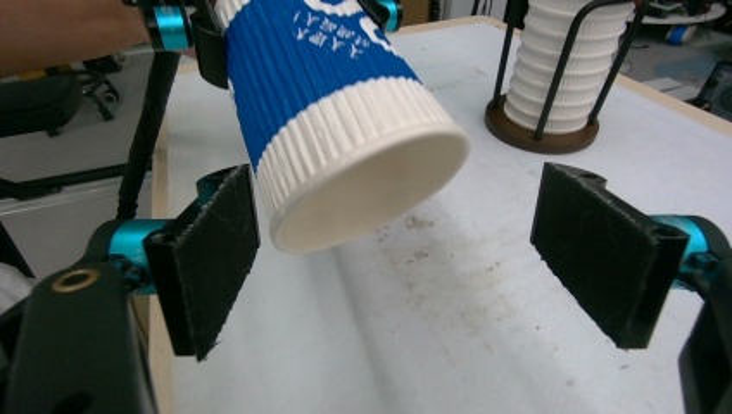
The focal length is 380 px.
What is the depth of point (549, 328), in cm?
21.6
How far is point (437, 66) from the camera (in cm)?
49.4
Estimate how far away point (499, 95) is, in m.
0.396
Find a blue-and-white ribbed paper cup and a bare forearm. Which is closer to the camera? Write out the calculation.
Blue-and-white ribbed paper cup: at (356, 142), depth ≈ 9.7 cm
Bare forearm: at (57, 31), depth ≈ 24.8 cm
Depths: 9.7 < 24.8
Closer to the camera: blue-and-white ribbed paper cup
